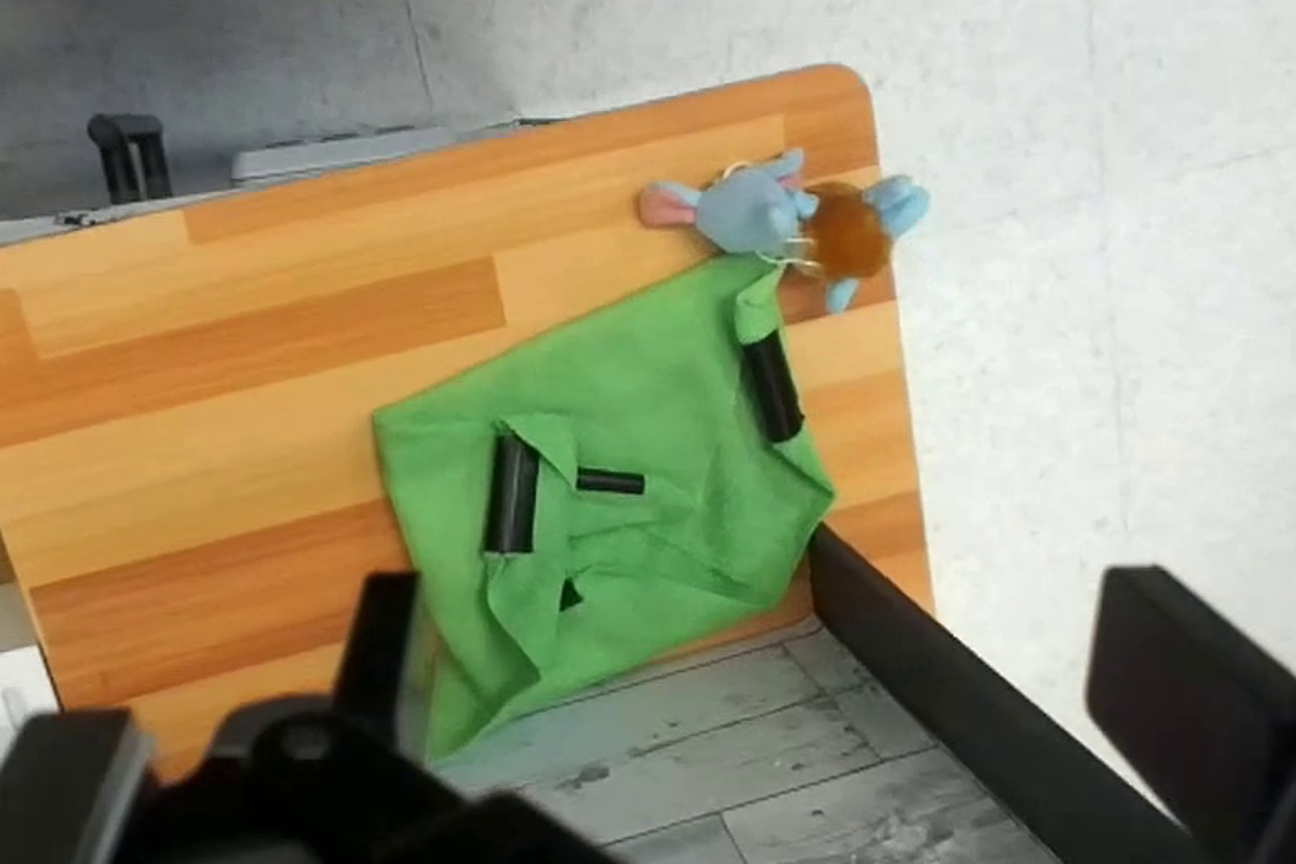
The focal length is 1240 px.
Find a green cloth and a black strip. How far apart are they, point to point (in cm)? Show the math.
Green cloth: pixel (619, 393), depth ~ 53.4 cm
Black strip: pixel (769, 379), depth ~ 53.6 cm
Difference across the image ~ 6.5 cm
Depth difference = 53.6 - 53.4 = 0.2 cm
Straight-line distance = sqrt(difference across the image**2 + depth difference**2) = sqrt(6.5**2 + 0.2**2) = 6.5 cm
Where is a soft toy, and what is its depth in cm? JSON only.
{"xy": [828, 228], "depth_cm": 51.3}
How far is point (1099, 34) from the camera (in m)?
1.126
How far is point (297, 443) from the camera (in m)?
0.524
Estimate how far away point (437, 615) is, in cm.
54.4
